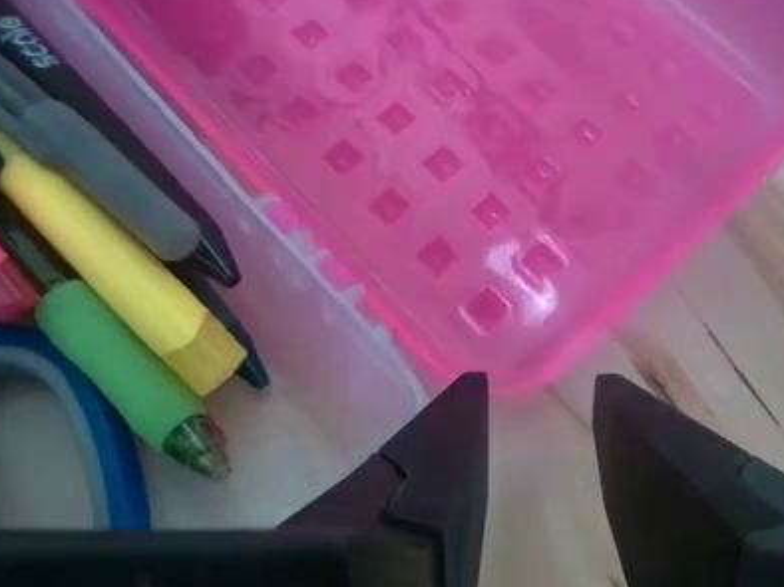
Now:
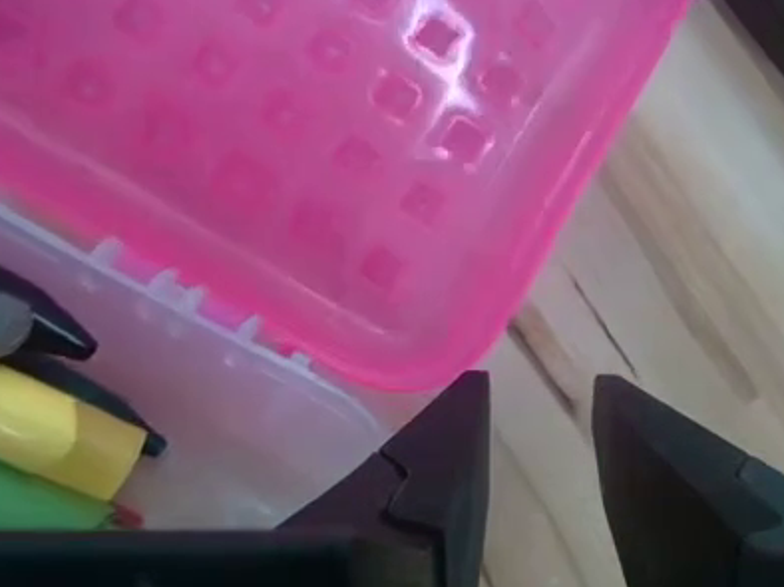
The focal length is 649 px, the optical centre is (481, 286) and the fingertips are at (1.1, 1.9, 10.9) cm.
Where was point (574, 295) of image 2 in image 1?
[709, 344]
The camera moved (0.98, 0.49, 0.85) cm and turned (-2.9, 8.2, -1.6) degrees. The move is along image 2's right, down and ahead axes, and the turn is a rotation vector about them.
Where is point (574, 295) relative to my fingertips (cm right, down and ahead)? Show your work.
Match in image 1: (709, 344)
Lens distortion: small
Without the rotation = (709, 344) rotated by (2.9, -8.2, 1.6) degrees = (607, 314)
Shift in x = 607 - 574 = 33 px
Pixels from centre = 607 - 481 = 126 px
Depth = (focal length * move right - pixels from centre * move ahead) / shift = (649 * 0.98 - 126 * 0.85) / 33 = (636.02 - 107.1) / 33 = 528.92 / 33 = 16.0 cm
Right of the camera = (x - centre x) * depth / focal length = (574 - 481) * 16.0 / 649 = 2.3 cm
Down from the camera = (y - centre y) * depth / focal length = (295 - 286) * 16.0 / 649 = 0.2 cm
From the fingertips = (right, down, depth) - fingertips = (2.3, 0.2, 16.0) - (1.1, 1.9, 10.9) = (1.2, -1.7, 5.1) cm
Between the fingers? no
